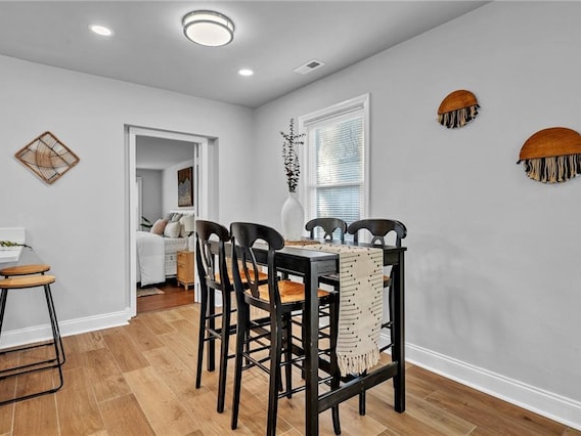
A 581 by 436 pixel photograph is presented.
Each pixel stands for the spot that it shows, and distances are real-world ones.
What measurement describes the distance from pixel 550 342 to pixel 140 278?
16.2 feet

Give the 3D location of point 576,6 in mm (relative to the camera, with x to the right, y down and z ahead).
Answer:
(1619, -1197, 1947)

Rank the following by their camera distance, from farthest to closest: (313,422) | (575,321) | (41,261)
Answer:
(41,261), (575,321), (313,422)

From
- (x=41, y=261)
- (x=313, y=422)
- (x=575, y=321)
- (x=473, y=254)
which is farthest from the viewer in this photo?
(x=41, y=261)

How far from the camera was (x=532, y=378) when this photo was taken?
83.5 inches

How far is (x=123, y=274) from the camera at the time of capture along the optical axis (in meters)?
3.65

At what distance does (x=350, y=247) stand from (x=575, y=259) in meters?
1.26

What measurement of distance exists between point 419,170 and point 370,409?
5.78 feet

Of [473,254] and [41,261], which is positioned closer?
[473,254]

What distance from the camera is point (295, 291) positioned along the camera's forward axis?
2.02 meters

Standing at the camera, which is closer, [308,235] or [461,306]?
[461,306]

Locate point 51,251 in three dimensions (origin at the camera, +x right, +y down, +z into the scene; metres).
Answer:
(-2.31, 0.32, 3.23)

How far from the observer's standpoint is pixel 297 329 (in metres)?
3.47

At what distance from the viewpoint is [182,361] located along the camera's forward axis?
2.72 m

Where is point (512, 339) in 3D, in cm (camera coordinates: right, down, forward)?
(143, 78, 220)

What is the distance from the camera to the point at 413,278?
109 inches

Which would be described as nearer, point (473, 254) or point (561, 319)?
point (561, 319)

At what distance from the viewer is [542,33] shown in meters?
2.07

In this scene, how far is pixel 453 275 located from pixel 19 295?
3755 millimetres

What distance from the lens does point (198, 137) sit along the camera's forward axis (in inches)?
170

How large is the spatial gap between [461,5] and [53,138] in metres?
3.64

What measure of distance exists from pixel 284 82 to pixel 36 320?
3437mm

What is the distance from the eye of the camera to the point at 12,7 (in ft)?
7.52
